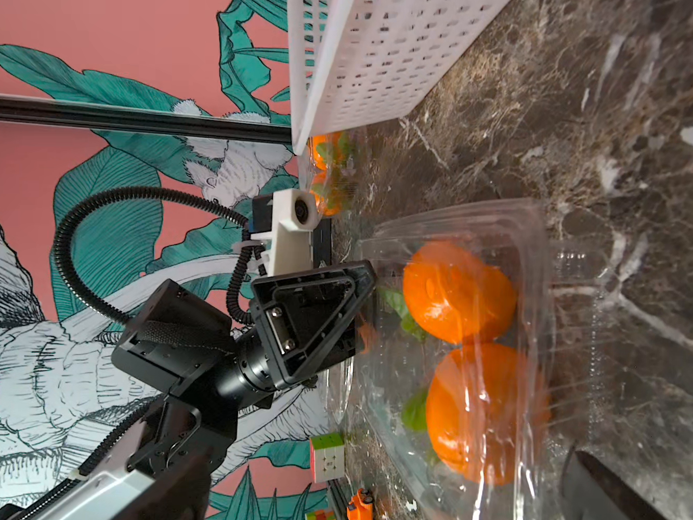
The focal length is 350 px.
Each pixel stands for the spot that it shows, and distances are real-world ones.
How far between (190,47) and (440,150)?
0.537 meters

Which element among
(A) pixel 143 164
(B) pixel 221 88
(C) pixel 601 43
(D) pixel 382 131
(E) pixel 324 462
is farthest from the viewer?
(A) pixel 143 164

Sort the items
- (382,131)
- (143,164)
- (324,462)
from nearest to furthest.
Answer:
1. (382,131)
2. (324,462)
3. (143,164)

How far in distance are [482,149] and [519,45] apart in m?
0.057

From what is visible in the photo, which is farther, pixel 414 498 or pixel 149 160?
pixel 149 160

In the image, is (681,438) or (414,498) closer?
(681,438)

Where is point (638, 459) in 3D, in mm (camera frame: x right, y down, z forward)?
(118, 75, 127)

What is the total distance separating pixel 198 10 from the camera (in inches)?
21.58

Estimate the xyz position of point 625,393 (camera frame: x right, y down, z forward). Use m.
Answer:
(0.116, 0.051, 0.132)

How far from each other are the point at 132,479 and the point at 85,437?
1.904 feet

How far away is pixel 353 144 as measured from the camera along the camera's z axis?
0.512 metres

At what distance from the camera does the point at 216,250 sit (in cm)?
82.7

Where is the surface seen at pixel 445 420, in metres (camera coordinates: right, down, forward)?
(0.054, 0.080, 0.180)

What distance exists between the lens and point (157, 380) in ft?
0.893

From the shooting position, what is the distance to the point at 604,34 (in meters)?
0.141

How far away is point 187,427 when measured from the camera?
295 millimetres

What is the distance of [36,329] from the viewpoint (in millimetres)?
741

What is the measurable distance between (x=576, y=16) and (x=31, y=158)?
3.166ft

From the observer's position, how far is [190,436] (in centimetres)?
28.7

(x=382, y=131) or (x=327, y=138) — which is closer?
(x=382, y=131)

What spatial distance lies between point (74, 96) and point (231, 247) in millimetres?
395

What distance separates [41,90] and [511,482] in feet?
3.177

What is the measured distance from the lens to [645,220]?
0.408 ft
